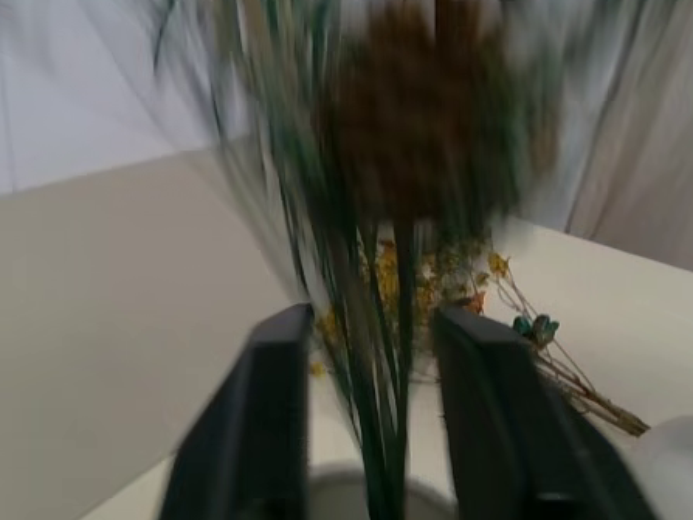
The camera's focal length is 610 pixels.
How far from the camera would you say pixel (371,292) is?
4.2 inches.

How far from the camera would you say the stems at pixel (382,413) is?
4.6 inches.

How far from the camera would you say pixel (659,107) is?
41.2 inches.

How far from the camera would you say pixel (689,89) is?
40.3 inches.

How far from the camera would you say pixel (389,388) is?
4.5 inches.

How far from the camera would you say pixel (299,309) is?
4.0 inches.

